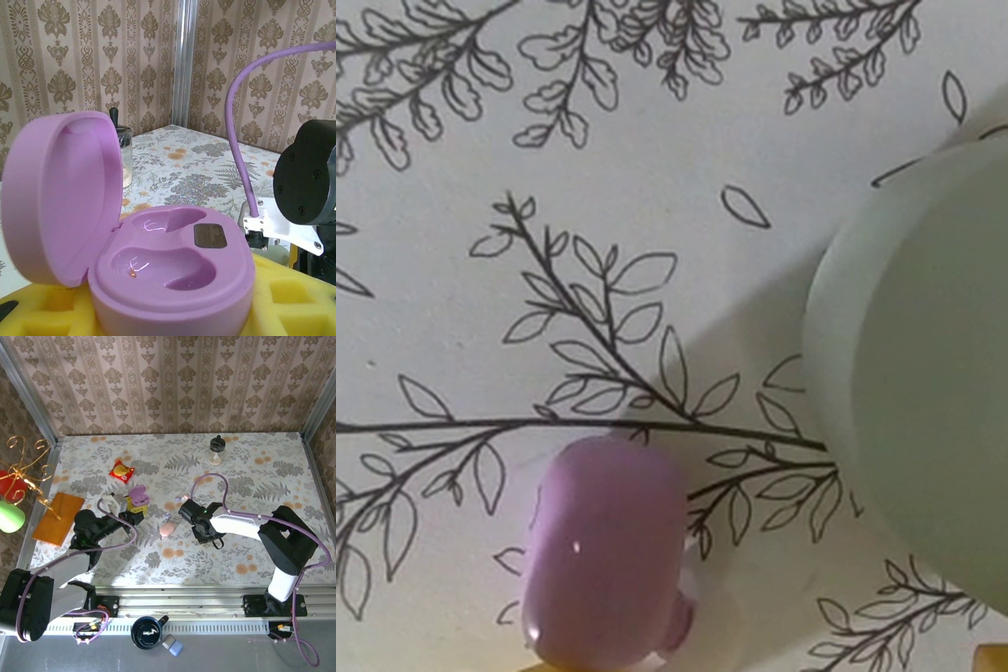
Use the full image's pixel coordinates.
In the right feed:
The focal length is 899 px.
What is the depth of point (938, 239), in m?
0.067
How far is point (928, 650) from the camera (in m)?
0.103
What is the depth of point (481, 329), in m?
0.085
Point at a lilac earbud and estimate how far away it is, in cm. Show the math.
Pixel: (603, 553)
Opposite edges: (525, 555), (685, 555)
Size in the image = 685 − 525 = 160 px
Physical size ≈ 1.5 cm
Depth = focal length × physical size / size in the image = 899 × 1.5 / 160 = 8.4 cm
